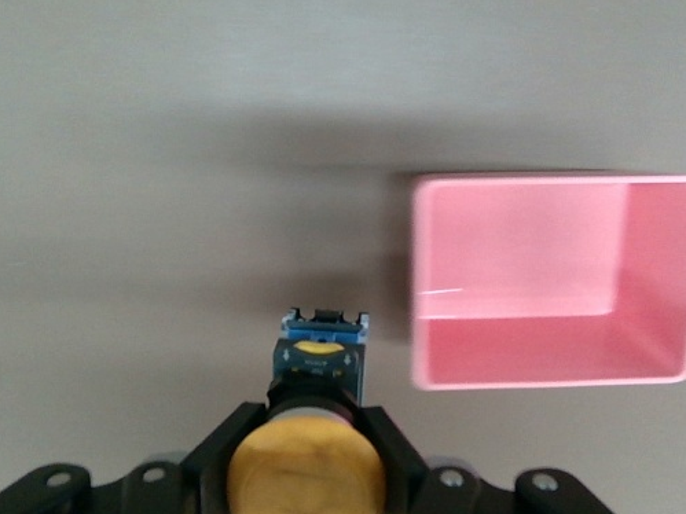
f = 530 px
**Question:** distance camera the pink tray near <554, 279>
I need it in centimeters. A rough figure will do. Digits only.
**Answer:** 34

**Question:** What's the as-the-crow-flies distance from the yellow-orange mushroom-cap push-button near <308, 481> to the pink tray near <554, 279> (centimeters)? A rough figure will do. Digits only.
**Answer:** 26

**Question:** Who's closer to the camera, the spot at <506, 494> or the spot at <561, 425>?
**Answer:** spot at <506, 494>

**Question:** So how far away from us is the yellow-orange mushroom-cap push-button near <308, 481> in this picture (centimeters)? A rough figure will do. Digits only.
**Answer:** 13

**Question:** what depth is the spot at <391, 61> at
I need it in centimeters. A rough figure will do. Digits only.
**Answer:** 30

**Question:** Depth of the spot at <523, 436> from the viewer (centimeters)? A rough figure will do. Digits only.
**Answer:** 37

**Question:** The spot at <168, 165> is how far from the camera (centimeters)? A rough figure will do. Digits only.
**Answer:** 31

